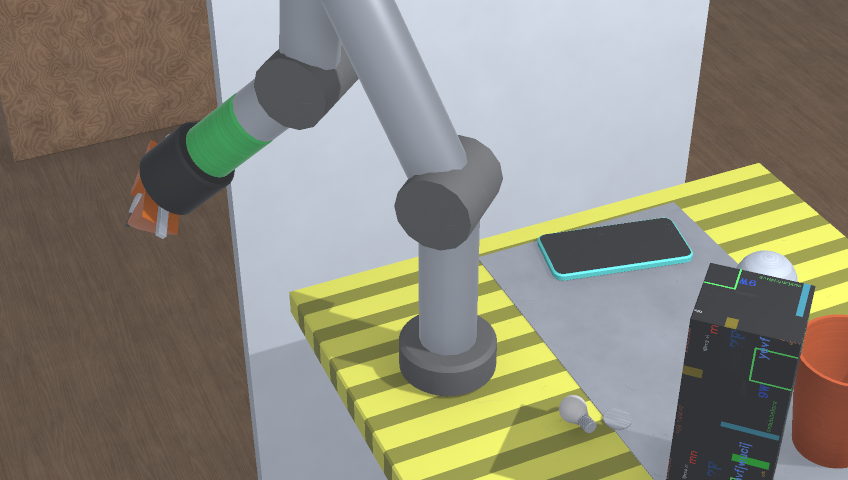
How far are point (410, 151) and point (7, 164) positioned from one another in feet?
6.15

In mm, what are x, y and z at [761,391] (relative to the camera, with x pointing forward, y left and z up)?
(992, -245, -110)

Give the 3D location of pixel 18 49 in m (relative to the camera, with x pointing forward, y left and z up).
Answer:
(2.620, 0.779, 0.366)

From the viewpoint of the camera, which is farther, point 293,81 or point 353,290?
point 353,290

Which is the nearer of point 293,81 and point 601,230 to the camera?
point 293,81

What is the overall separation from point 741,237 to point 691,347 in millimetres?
414

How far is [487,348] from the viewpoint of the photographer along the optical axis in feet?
3.91

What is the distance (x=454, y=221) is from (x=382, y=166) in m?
0.39

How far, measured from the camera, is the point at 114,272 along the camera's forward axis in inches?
97.13

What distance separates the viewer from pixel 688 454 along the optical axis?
1.05 metres

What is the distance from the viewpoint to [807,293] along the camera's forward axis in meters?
1.00

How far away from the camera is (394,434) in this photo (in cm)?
115.6

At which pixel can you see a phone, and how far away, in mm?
(614, 249), 1347 mm

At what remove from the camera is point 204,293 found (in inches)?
95.21

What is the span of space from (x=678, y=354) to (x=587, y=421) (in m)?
0.14

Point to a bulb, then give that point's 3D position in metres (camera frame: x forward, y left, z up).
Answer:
[576, 413], at (1.150, -0.129, -0.146)

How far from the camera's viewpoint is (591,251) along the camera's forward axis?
4.411 feet

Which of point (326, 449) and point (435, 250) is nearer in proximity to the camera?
point (435, 250)

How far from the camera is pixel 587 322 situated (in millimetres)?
1271
